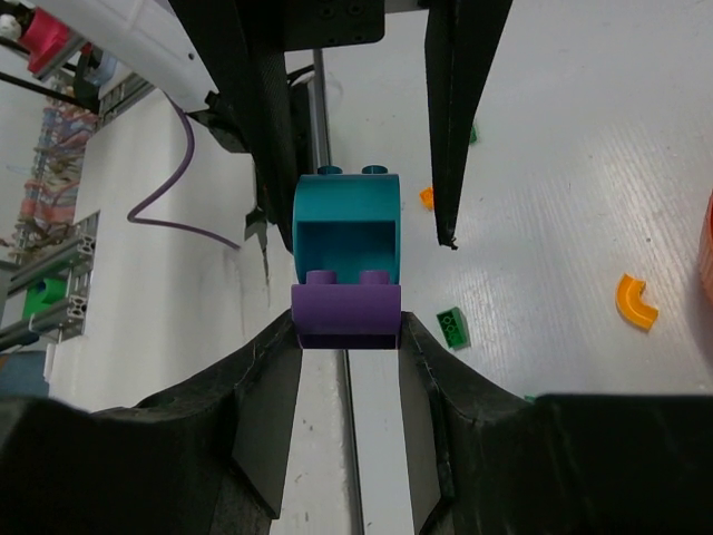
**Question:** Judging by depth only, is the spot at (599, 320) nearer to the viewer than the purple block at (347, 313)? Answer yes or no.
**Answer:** No.

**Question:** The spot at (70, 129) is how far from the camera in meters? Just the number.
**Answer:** 2.026

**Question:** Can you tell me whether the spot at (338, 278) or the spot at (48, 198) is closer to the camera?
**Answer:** spot at (338, 278)

